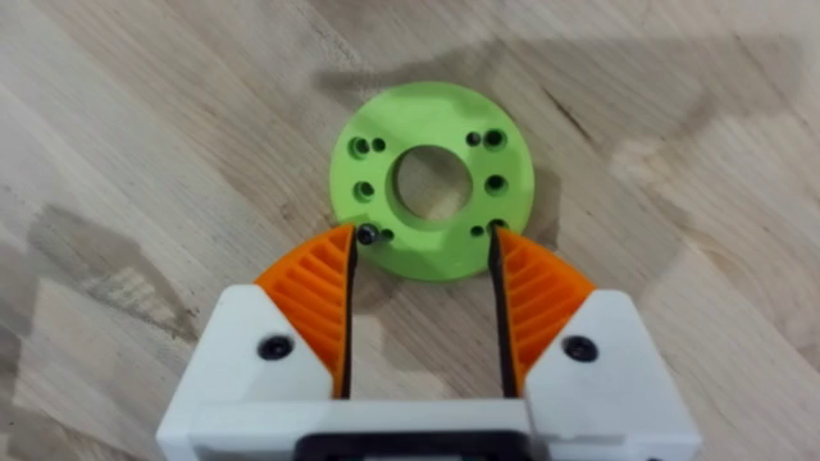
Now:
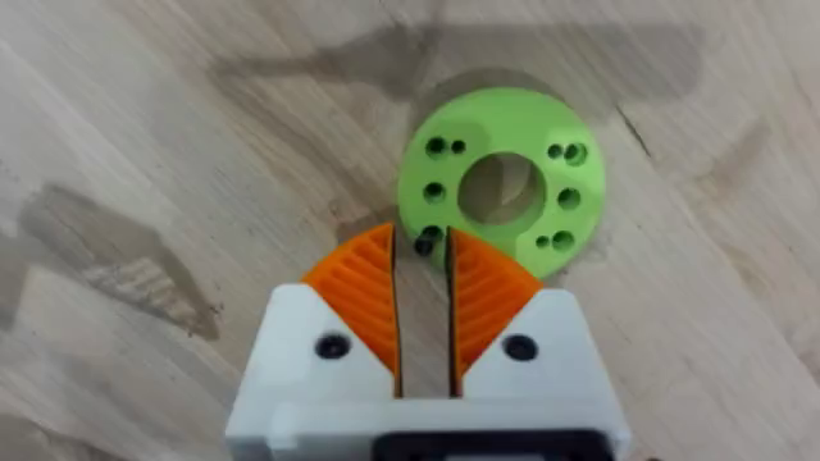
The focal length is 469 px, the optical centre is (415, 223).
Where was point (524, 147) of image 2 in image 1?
[442, 139]
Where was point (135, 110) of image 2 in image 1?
[108, 135]
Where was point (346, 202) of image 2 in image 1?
[296, 206]
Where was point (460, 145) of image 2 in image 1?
[380, 142]
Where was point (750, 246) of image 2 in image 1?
[717, 228]
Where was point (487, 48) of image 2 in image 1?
[407, 46]
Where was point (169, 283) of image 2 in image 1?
[151, 290]
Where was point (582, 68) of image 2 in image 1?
[504, 56]
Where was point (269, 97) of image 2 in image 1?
[216, 113]
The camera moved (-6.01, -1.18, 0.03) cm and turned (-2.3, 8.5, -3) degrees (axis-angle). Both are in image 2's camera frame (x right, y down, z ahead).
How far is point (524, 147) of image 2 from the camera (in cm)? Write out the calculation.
Same point in image 1: (442, 139)
Lens distortion: small
Corrected for the turn = (442, 139) rotated by (2.3, -8.5, 3) degrees = (377, 119)
Disparity in x = 377 - 524 = -147 px
Pixels from centre = 377 - 415 = -38 px
Depth = (focal length * move right - pixels from centre * move ahead) / disparity = (469 * (-6.01) - (-38) * 0.03) / (-147) = (-2818.69 - (-1.14)) / (-147) = -2817.55 / (-147) = 19.2 cm
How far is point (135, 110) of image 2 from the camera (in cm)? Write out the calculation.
Same point in image 1: (108, 135)
Lens distortion: small
Corrected for the turn = (108, 135) rotated by (2.3, -8.5, 3) degrees = (0, 83)
Disparity in x = 0 - 135 = -135 px
Pixels from centre = 0 - 415 = -415 px
Depth = (focal length * move right - pixels from centre * move ahead) / disparity = (469 * (-6.01) - (-415) * 0.03) / (-135) = (-2818.69 - (-12.45)) / (-135) = -2806.24 / (-135) = 20.8 cm
